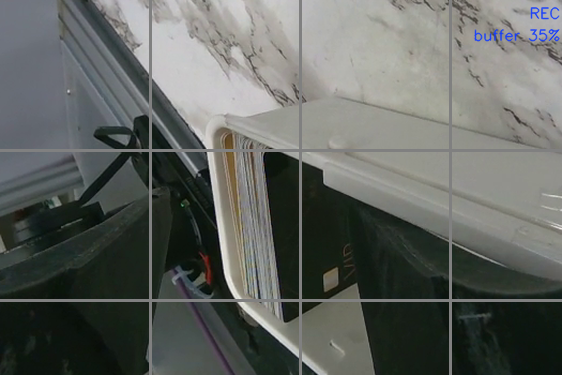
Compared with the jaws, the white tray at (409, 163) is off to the right.
